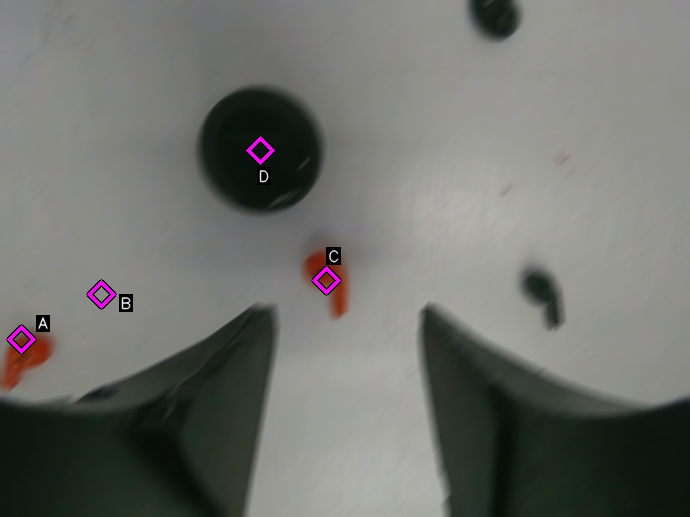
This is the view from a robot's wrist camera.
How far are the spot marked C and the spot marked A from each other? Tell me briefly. About 5.6 inches.
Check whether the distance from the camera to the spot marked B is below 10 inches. yes
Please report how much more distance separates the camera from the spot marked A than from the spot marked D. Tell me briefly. by 1.2 inches
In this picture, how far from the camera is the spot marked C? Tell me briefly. The depth is 7.4 inches.
